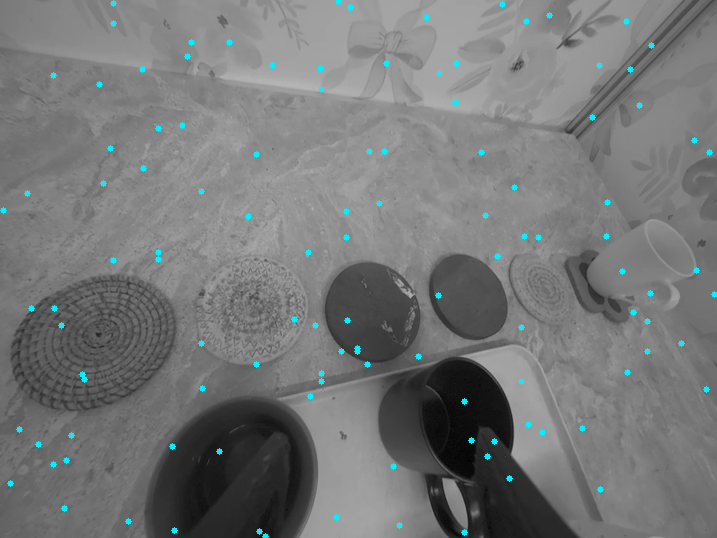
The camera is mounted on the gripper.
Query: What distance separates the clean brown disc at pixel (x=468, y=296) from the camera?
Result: 14.8 inches.
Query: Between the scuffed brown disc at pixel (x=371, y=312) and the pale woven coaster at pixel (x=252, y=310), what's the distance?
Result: 4.8 inches.
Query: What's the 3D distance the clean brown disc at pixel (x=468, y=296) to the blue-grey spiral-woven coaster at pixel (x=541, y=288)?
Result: 5.3 inches.
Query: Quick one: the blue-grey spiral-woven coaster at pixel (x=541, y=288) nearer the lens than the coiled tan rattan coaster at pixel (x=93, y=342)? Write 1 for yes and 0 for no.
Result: 0
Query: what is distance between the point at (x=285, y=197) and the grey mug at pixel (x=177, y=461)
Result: 11.3 inches.
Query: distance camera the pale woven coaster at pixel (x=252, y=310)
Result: 12.1 inches.
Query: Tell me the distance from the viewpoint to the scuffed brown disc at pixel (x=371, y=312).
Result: 13.1 inches.
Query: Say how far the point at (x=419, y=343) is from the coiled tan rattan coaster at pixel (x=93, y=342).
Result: 11.9 inches.
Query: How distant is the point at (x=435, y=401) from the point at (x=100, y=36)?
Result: 22.6 inches.
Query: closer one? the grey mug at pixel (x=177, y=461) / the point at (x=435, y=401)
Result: The grey mug at pixel (x=177, y=461).
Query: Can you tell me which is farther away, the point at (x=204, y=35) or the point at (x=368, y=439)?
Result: The point at (x=204, y=35).
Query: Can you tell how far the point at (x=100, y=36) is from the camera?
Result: 15.9 inches.
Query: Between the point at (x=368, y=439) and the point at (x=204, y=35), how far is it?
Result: 20.1 inches.
